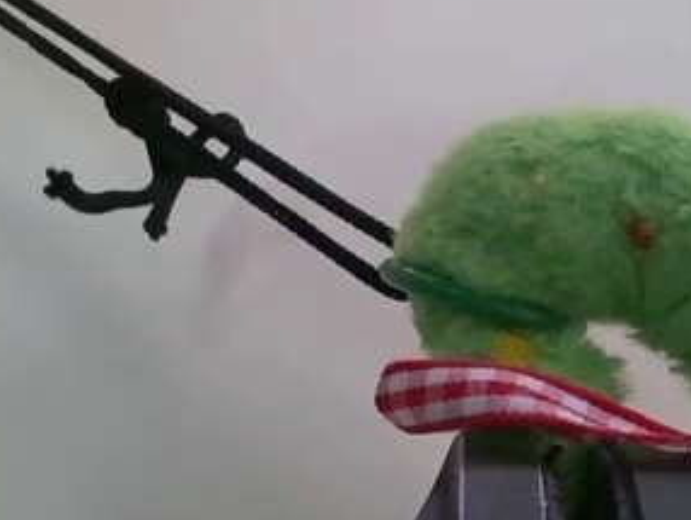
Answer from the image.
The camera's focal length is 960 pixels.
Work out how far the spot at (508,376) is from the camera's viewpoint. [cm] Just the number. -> 8.7
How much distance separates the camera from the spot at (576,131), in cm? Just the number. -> 10.2
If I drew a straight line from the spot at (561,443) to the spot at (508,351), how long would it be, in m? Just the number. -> 0.012
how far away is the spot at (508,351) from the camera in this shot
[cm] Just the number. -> 9.7
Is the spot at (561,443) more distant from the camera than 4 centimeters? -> Yes
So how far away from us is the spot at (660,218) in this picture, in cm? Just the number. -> 9.5
